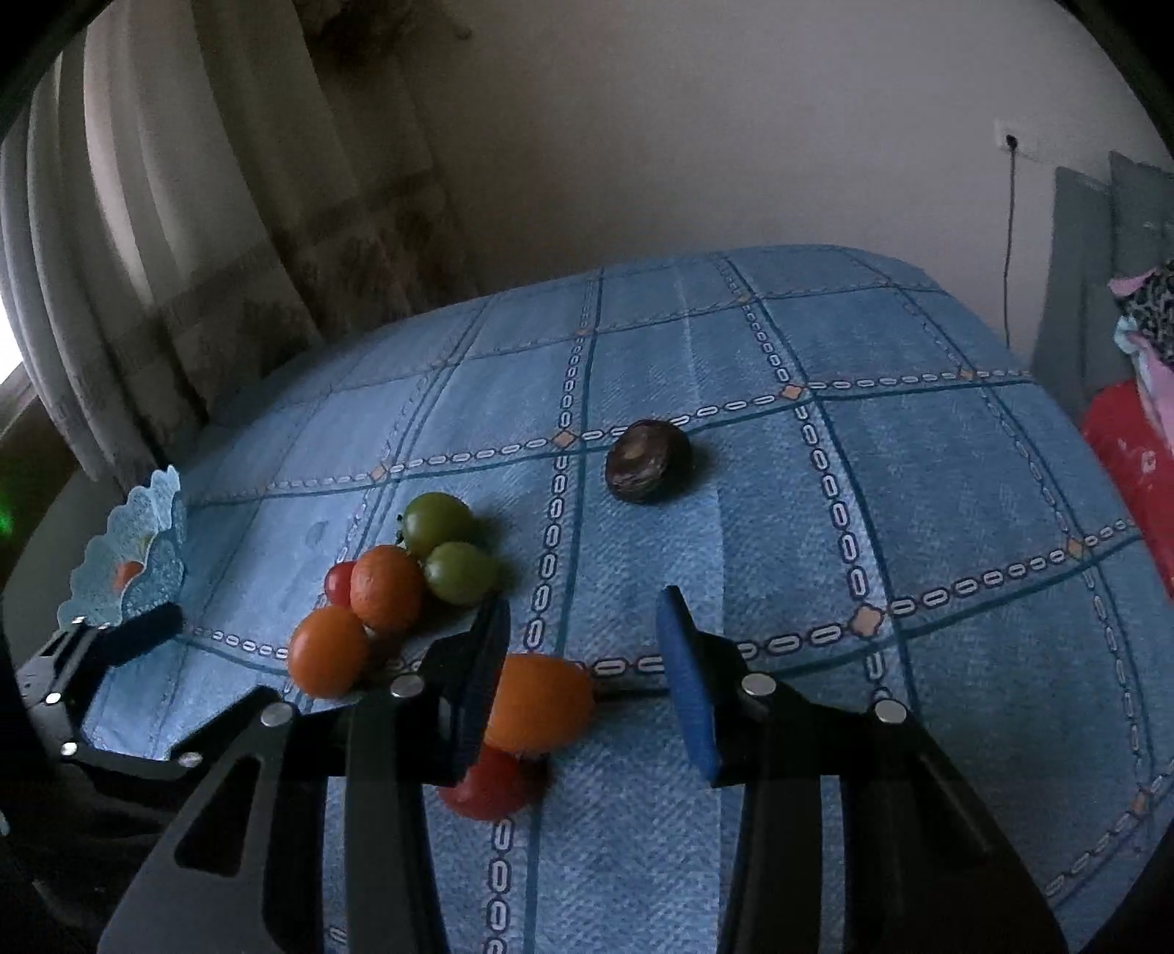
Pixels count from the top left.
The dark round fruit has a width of 3.9 centimeters.
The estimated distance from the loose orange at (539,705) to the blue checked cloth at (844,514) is 13.9 centimeters.
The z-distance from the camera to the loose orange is 12.2 centimeters.
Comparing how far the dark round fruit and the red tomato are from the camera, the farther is the dark round fruit.
